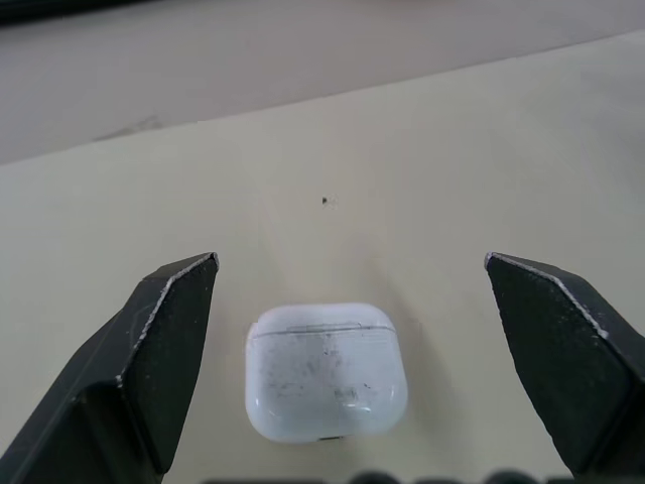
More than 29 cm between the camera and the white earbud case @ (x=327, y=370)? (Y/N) N
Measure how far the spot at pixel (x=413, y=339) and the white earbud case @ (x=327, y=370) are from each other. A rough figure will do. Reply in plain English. ~4 cm
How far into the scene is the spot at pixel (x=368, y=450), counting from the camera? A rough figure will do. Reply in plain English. Around 12 cm.
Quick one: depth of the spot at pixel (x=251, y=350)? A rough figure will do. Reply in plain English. That's 13 cm.
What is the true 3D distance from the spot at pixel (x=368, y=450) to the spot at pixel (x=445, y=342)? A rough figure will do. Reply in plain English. 5 cm or so.
